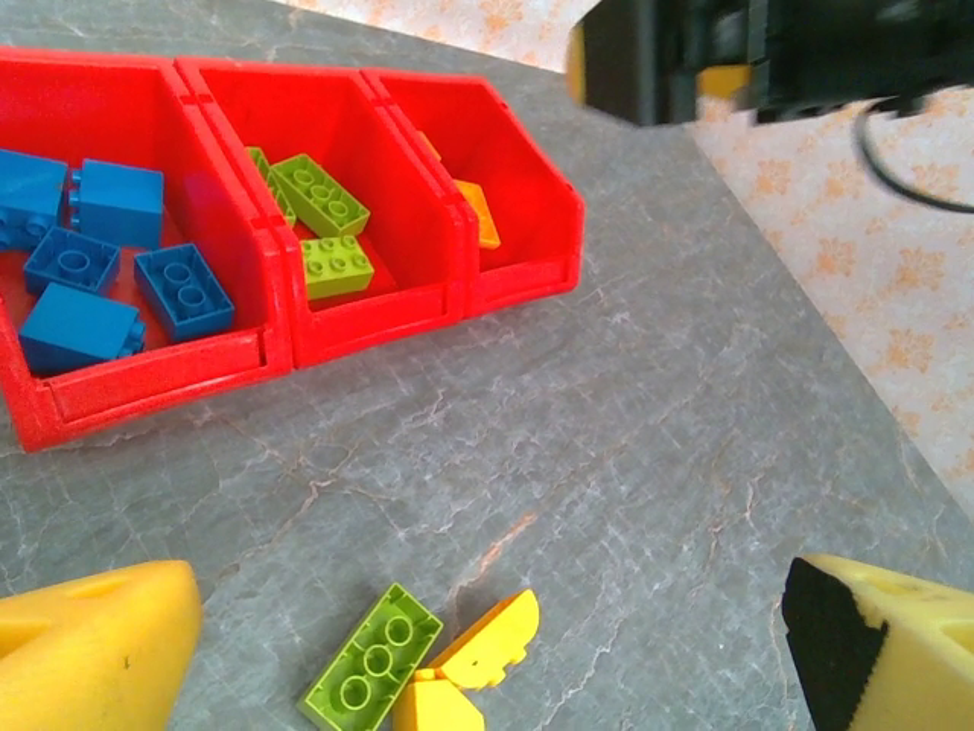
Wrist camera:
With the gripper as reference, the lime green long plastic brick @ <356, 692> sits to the left.
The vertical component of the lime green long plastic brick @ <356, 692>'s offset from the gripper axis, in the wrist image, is 170 millimetres down.
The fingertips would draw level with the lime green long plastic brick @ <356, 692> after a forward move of 103 millimetres.
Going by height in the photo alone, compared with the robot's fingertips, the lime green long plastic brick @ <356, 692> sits lower.
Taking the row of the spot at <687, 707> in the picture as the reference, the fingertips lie above it.
